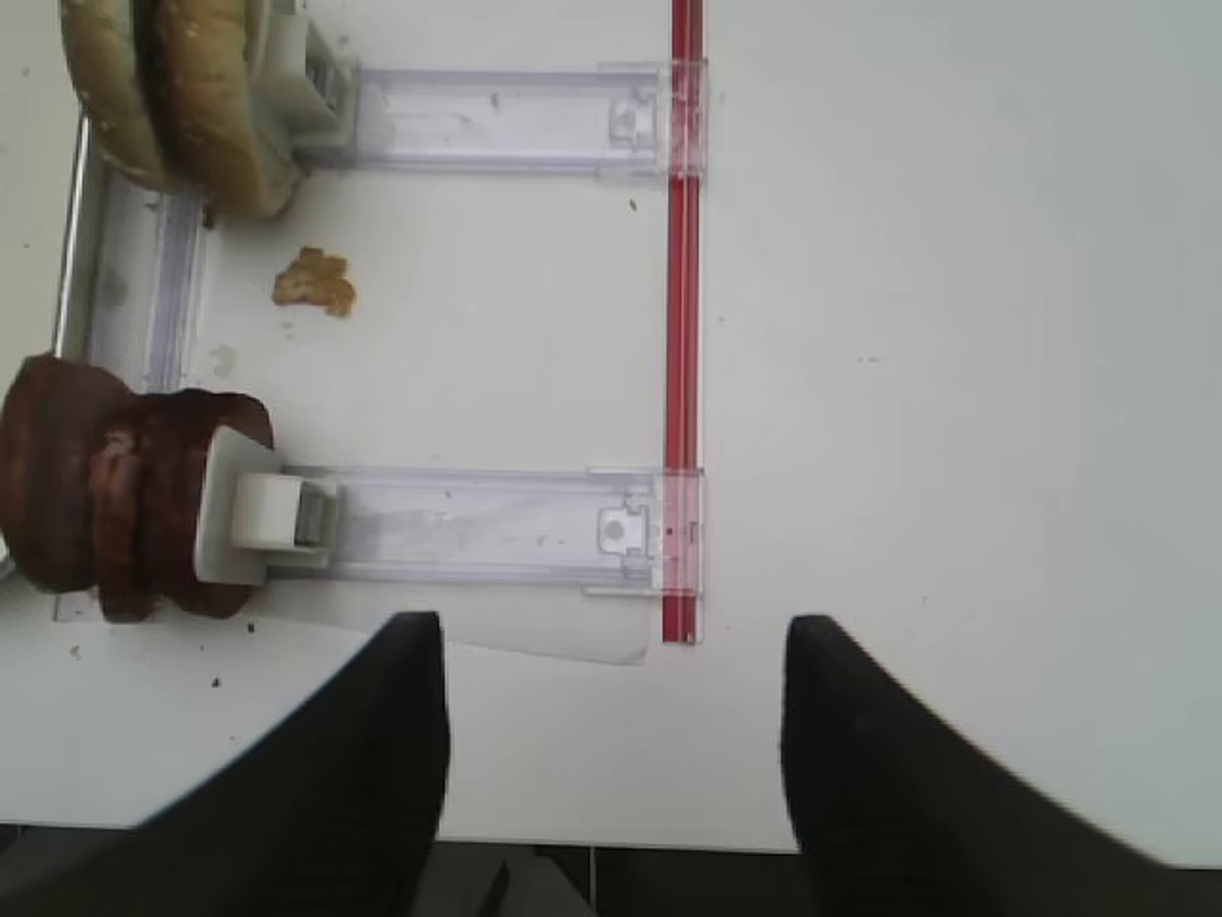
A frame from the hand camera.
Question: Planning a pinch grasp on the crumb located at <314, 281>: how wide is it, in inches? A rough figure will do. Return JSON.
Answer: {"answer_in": 1}

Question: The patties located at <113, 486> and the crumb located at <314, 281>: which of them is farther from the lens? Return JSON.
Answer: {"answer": "crumb"}

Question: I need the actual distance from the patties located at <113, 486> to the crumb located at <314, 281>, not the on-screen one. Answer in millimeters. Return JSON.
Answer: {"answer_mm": 97}

